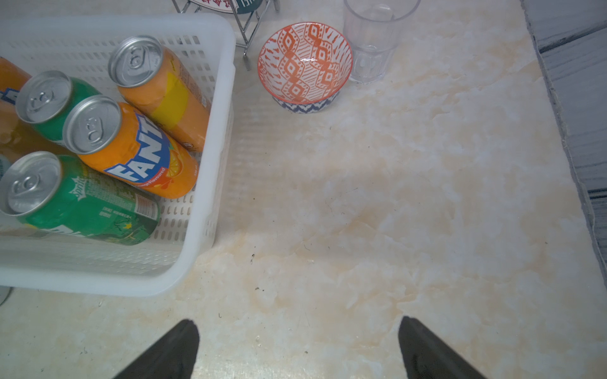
gripper centering move for the patterned bowl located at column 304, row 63: Right by 0.4 cm and up by 11.3 cm.
required lateral move for the green metal can located at column 60, row 198: Left.
forward gap from the gripper tips along the tool axis to the white basket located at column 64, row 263: 7.5 cm.
Wrist image vertical direction from the tool axis for the green metal can located at column 60, row 198: Up.
side shift to align with the white basket: Left by 20.4 cm.
